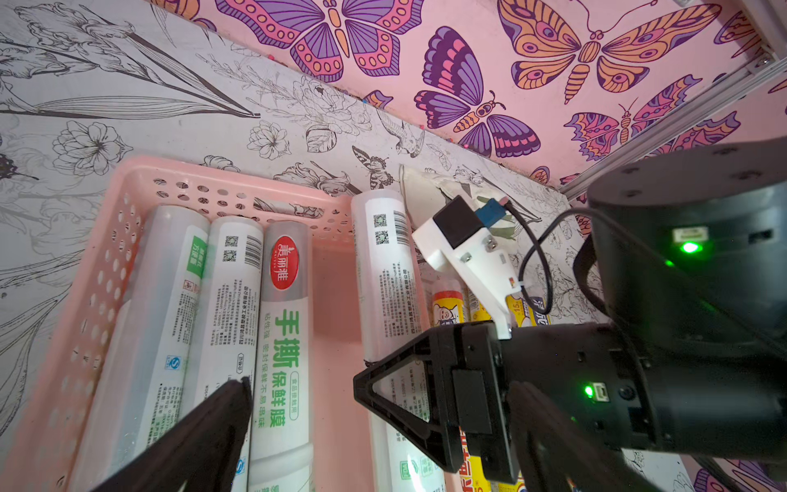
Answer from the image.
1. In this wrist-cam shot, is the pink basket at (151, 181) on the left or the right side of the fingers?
left
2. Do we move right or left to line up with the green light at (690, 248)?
right
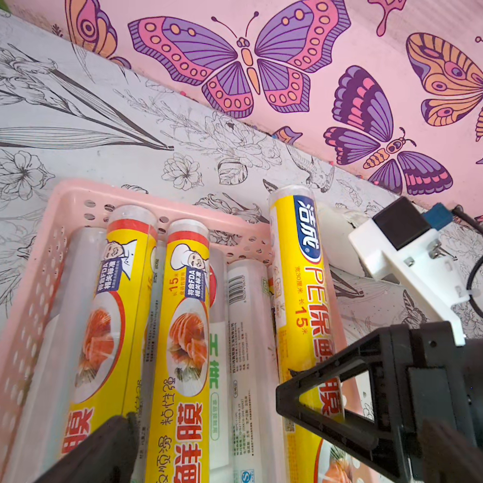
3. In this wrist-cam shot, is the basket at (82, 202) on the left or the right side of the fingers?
left
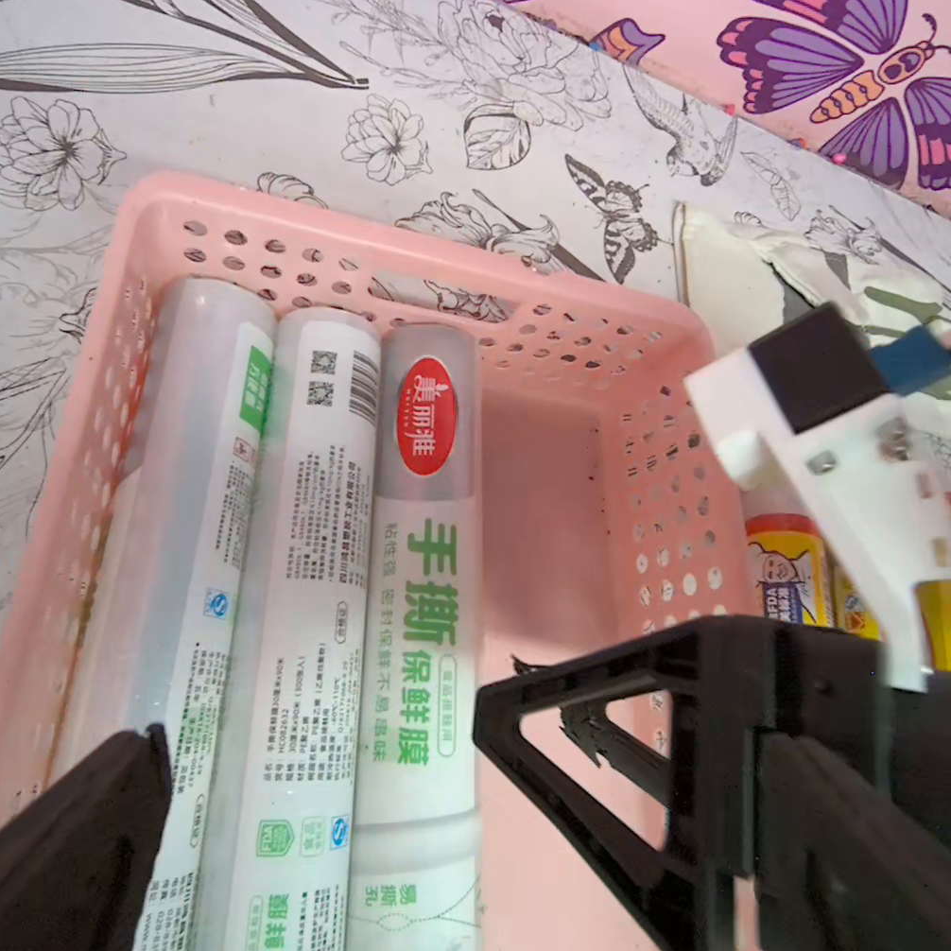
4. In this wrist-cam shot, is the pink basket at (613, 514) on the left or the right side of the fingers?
right
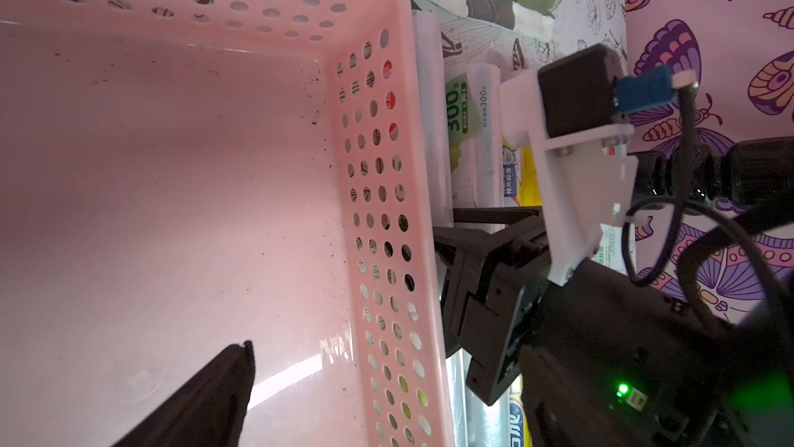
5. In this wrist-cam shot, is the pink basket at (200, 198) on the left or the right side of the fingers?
left
